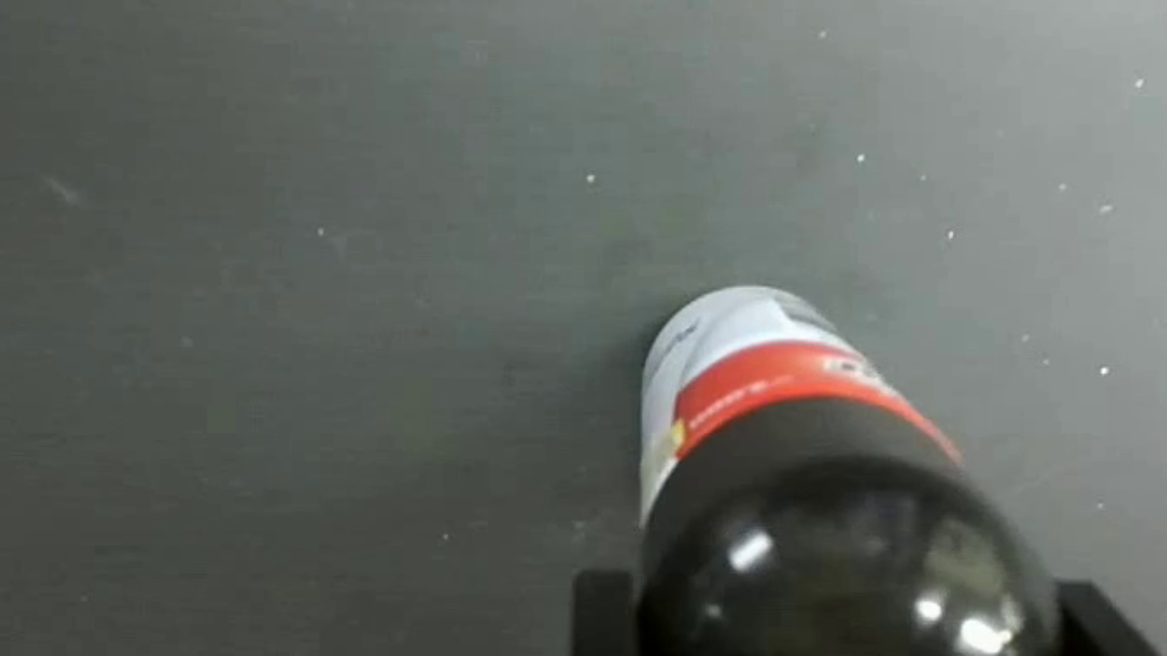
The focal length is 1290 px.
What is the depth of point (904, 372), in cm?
32.6
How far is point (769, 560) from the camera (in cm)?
14.9
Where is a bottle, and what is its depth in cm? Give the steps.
Pixel: (846, 588)
Edge pixels: (641, 570), (1047, 576)
Apparent size = √((1047 − 641)² + (576 − 570)²) = 406 px
Real size ≈ 4.8 cm
Distance from the camera = focal length × real size ÷ apparent size = 1290 × 4.8 ÷ 406 = 15.3 cm
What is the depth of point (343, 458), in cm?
33.6
